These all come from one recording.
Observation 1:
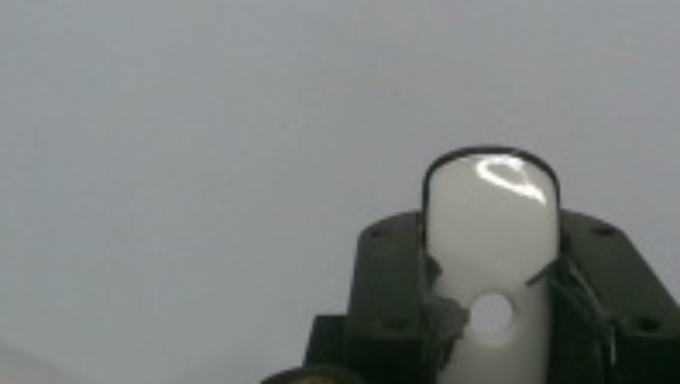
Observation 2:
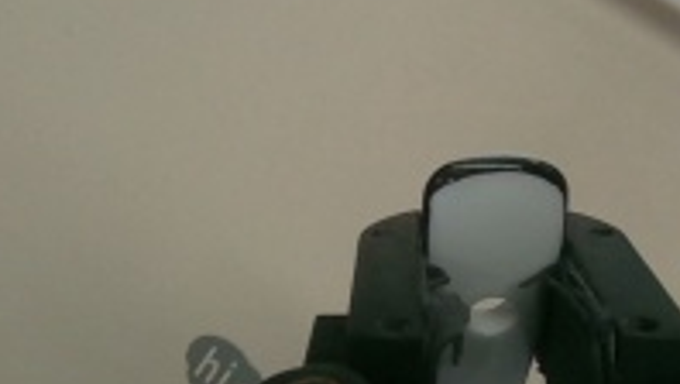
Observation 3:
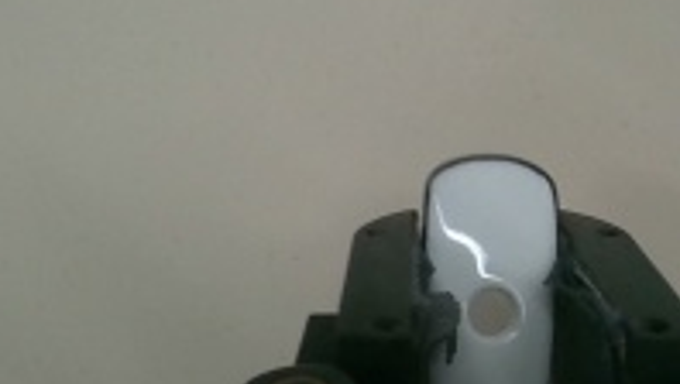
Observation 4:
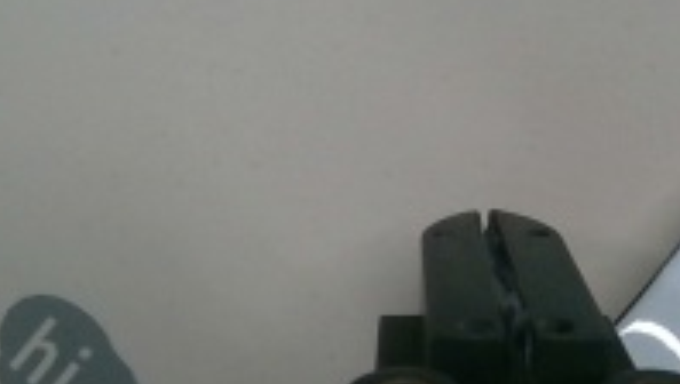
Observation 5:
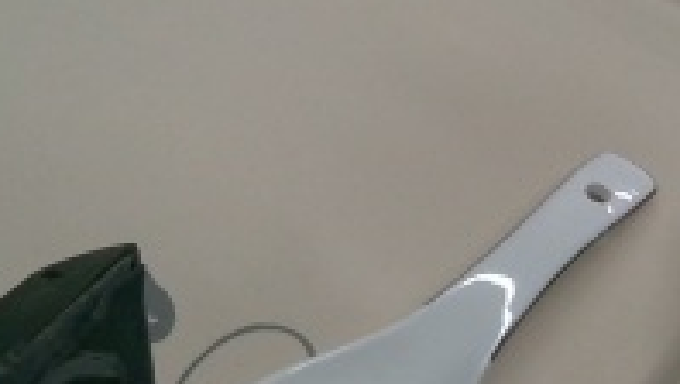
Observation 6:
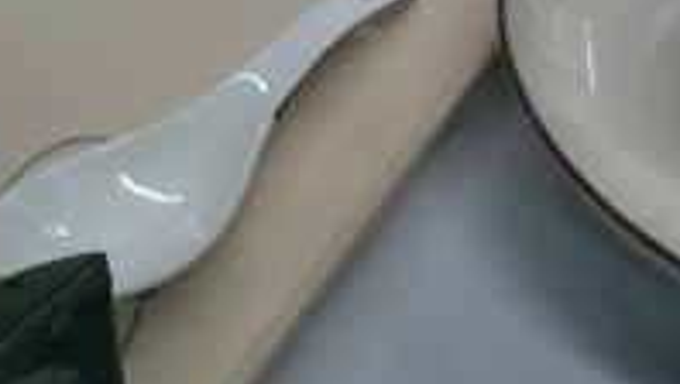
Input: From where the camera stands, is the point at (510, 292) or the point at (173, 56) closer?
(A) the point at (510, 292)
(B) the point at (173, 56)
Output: A
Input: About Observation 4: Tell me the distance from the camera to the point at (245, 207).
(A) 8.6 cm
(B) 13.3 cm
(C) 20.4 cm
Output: B
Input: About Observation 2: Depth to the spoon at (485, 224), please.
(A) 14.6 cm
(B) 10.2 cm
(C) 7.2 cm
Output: B
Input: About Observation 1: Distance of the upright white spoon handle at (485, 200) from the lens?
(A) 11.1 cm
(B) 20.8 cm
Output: A
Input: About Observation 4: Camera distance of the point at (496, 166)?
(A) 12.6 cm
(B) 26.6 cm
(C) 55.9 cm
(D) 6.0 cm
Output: A
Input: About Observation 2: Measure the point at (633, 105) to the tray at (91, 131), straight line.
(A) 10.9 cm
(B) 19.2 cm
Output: B
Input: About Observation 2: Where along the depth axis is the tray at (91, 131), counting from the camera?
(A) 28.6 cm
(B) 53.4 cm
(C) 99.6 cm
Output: A
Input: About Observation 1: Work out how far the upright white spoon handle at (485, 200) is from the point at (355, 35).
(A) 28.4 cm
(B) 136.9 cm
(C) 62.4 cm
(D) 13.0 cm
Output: D
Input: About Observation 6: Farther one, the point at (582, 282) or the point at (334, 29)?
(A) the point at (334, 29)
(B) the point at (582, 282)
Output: A
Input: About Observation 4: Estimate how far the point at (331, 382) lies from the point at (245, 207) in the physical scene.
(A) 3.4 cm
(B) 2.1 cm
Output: A
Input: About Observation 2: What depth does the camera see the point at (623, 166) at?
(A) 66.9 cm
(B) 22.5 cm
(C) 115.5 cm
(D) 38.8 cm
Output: B
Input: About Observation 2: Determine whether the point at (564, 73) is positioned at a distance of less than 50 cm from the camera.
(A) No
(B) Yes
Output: B
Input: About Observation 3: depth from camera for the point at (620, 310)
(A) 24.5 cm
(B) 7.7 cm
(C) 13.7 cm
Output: B
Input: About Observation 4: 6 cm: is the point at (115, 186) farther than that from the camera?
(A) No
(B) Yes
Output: B
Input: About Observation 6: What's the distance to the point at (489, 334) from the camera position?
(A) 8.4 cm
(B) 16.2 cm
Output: B
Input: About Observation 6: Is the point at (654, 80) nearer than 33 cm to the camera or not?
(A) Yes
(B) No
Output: A
